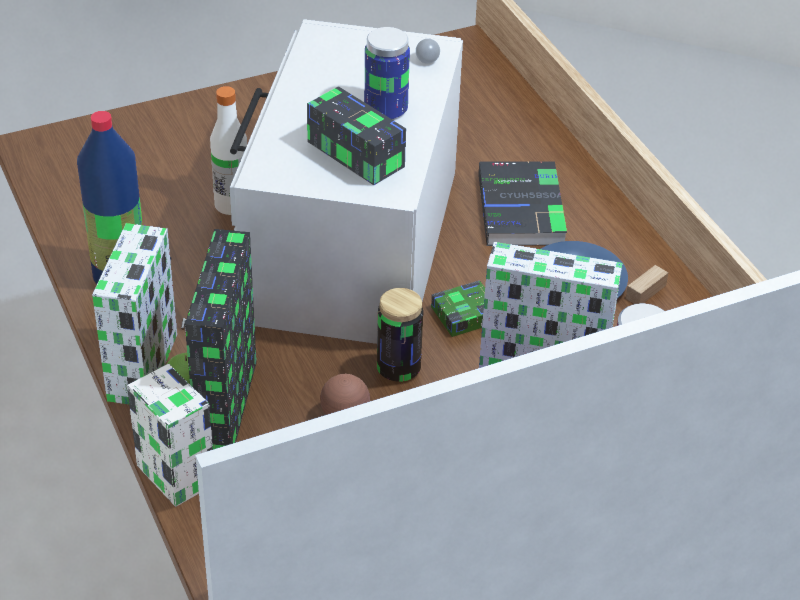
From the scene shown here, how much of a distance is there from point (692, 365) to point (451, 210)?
802 millimetres

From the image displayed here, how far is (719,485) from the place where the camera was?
2.28 meters

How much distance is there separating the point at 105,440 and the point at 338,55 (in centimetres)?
134.4

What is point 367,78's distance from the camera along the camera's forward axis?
2466 mm

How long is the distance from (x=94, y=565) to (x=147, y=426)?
4.055ft

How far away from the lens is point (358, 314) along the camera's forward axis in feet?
8.20

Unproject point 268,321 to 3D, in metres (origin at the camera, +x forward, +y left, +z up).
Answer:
(2.543, 0.205, -0.033)

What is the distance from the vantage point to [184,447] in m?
2.22

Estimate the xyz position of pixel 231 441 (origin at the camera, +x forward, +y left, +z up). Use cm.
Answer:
(233.3, 24.1, -20.2)

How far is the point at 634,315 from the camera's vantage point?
2.54 metres

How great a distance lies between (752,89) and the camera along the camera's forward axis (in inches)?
184.48

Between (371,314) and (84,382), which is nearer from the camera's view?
(371,314)

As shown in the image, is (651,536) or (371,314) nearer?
(651,536)

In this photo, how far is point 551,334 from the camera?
2.31 m

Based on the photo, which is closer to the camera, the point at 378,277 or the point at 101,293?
the point at 101,293

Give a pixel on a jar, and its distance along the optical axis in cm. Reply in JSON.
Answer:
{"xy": [399, 334], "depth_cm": 240.0}

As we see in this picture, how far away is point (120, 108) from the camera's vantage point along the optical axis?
9.745 feet

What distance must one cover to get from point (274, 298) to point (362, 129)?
1.035ft
